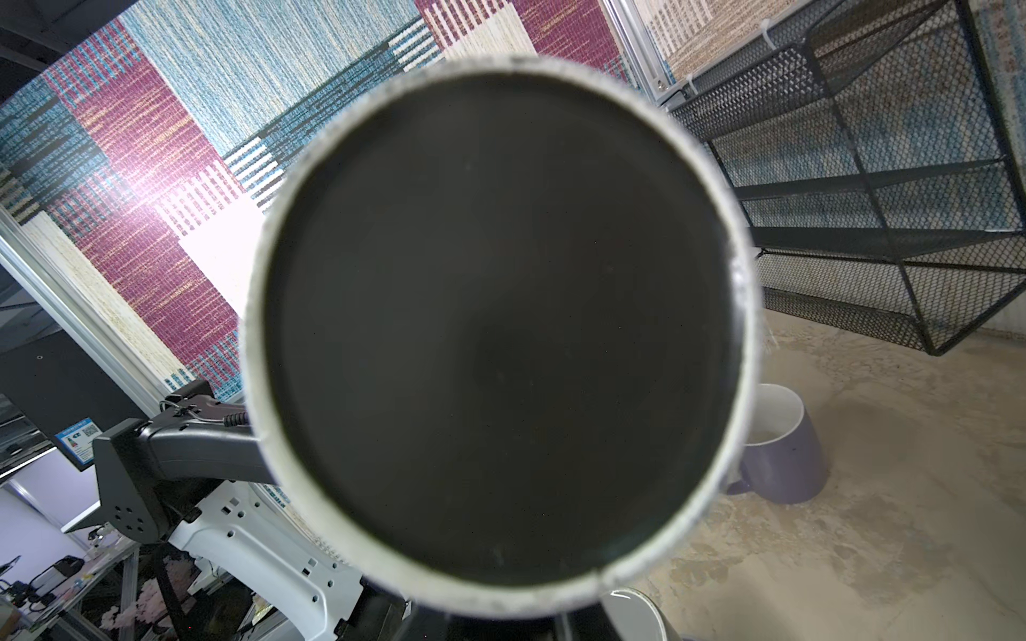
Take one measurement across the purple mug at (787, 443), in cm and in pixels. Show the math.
Physical size ≈ 10.5 cm
Edges: (769, 500), (802, 401)
Size in the image = √((802 - 769)² + (500 - 401)²) = 104 px
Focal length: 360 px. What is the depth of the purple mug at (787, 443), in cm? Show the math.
Distance = focal length · physical size / size in the image = 360 · 10.5 / 104 = 36.3 cm
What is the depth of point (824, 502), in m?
0.36
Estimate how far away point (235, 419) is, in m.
0.34
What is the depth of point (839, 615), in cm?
29.0
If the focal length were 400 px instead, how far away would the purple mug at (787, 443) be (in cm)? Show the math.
Distance = focal length · physical size / size in the image = 400 · 10.5 / 104 = 40.4 cm
